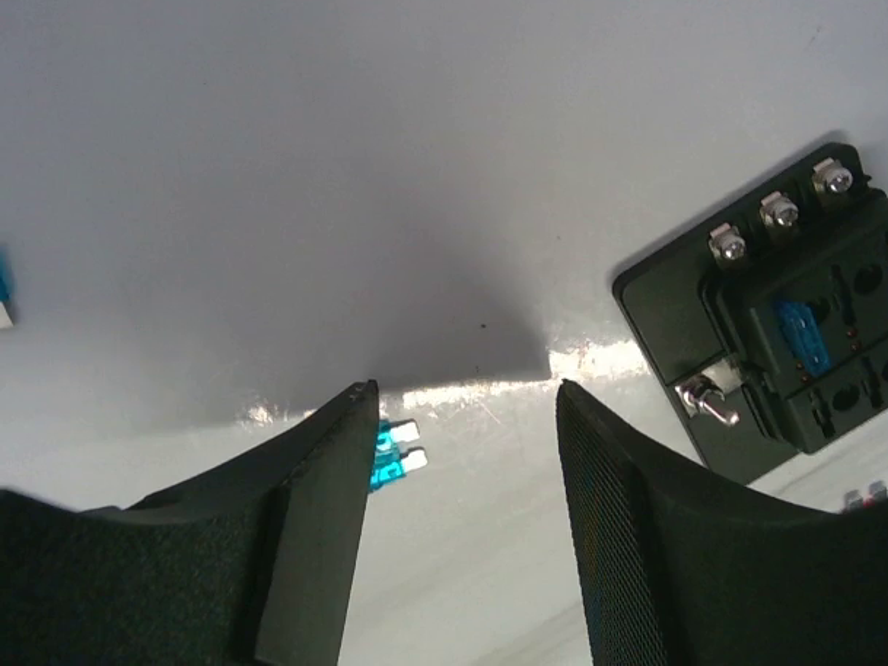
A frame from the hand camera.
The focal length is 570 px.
**Question:** What is the fingertip distance to the fuse box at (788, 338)? Round it. Don't use digits.
**Answer:** Nine centimetres.

